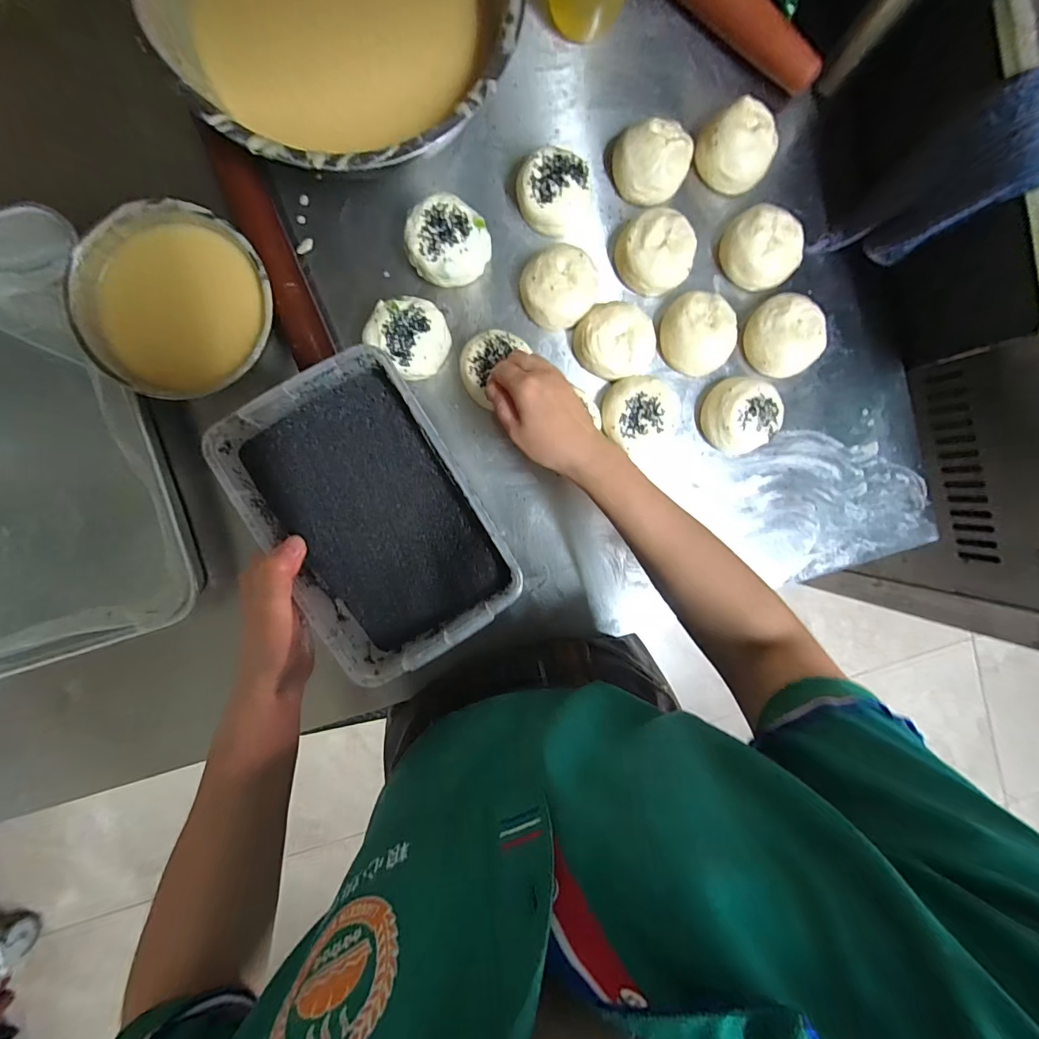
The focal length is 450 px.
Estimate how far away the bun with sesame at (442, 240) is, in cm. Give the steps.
Edges: (447, 193), (448, 288)
True span ≈ 9.7 cm
Span in pixels = √((448 - 447)² + (288 - 193)²) = 95 px
Distance from the camera = focal length × true span / span in pixels = 450 × 9.7 / 95 = 45.9 cm
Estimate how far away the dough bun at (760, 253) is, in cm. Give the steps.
Edges: (760, 203), (760, 292)
True span ≈ 9.5 cm
Span in pixels = 292 - 203 = 89 px
Distance from the camera = focal length × true span / span in pixels = 450 × 9.5 / 89 = 48.0 cm
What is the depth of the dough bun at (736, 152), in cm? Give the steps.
Edges: (702, 182), (772, 113)
True span ≈ 10.3 cm
Span in pixels = √((772 - 702)² + (182 - 113)²) = 98 px
Distance from the camera = focal length × true span / span in pixels = 450 × 10.3 / 98 = 47.3 cm
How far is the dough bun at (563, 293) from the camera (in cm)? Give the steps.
Edges: (558, 243), (558, 332)
True span ≈ 9.3 cm
Span in pixels = 332 - 243 = 89 px
Distance from the camera = focal length × true span / span in pixels = 450 × 9.3 / 89 = 47.0 cm
